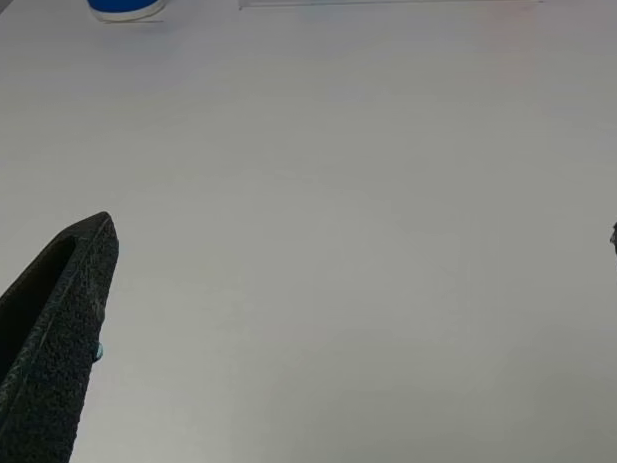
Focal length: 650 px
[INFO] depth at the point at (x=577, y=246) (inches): 11.7
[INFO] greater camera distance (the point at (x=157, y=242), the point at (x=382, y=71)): point at (x=382, y=71)
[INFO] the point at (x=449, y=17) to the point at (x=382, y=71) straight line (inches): 3.7
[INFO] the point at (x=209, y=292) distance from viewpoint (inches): 11.4
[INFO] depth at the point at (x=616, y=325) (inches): 10.4
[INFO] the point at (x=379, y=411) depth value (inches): 9.5
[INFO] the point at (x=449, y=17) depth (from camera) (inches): 18.9
